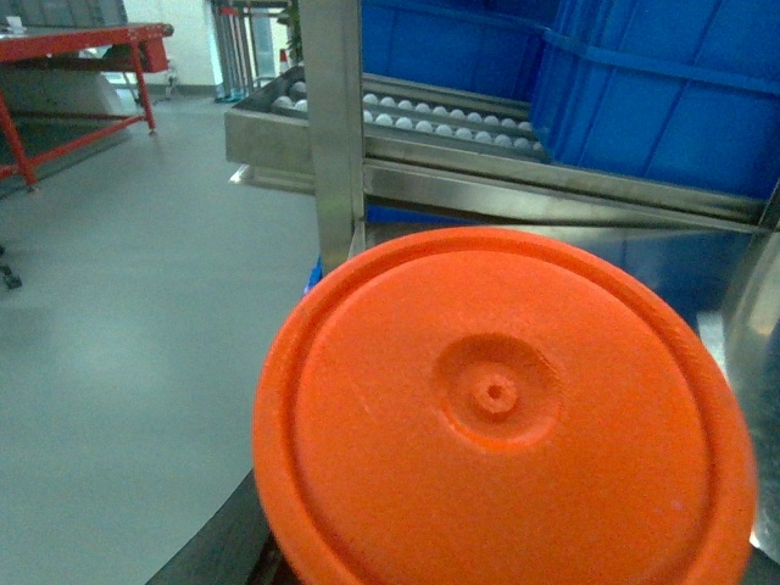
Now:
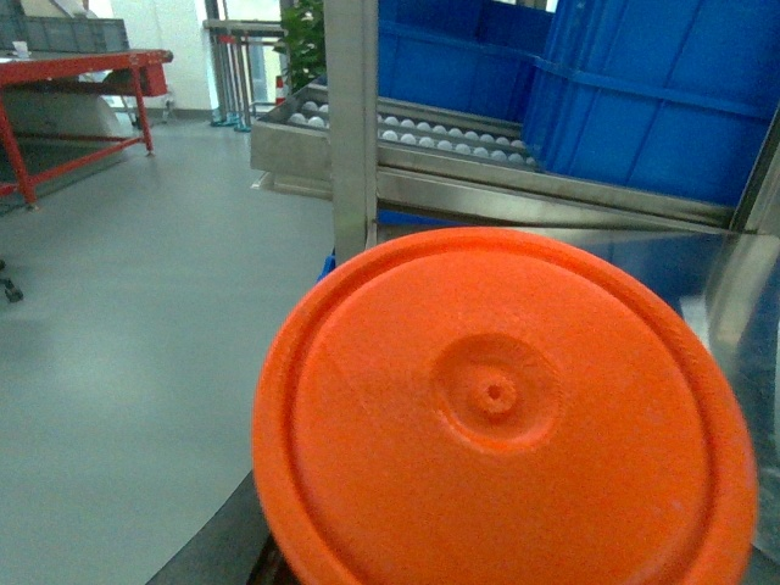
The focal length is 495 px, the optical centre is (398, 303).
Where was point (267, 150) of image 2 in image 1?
[243, 141]
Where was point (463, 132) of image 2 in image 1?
[466, 113]
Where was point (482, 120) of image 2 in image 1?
[486, 99]
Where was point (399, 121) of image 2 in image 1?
[395, 102]
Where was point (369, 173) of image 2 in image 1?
[355, 167]
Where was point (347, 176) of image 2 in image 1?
[331, 170]
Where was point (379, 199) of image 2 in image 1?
[367, 195]
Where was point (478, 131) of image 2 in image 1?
[482, 112]
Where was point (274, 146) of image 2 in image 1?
[251, 137]
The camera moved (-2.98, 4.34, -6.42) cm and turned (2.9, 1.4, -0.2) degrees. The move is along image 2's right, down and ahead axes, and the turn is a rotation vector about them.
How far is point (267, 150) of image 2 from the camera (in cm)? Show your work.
Same point in image 1: (243, 141)
Lens distortion: small
With the camera's turn undone = (243, 141) rotated by (-2.9, -1.4, 0.2) degrees = (233, 167)
Disparity in x = 233 - 267 = -34 px
Pixels from centre = 233 - 398 = -165 px
Depth = (focal length · move right - pixels from centre · move ahead) / disparity = (495 · (-2.98) - (-165) · (-6.42)) / (-34) = (-1475.1 - 1059.3) / (-34) = -2534.4 / (-34) = 74.5 cm
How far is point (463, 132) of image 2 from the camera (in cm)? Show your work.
Same point in image 1: (466, 113)
Lens distortion: small
With the camera's turn undone = (466, 113) rotated by (-2.9, -1.4, 0.2) degrees = (453, 142)
Disparity in x = 453 - 463 = -10 px
Pixels from centre = 453 - 398 = 55 px
Depth = (focal length · move right - pixels from centre · move ahead) / disparity = (495 · (-2.98) - 55 · (-6.42)) / (-10) = (-1475.1 - (-353.1)) / (-10) = -1122 / (-10) = 112.2 cm
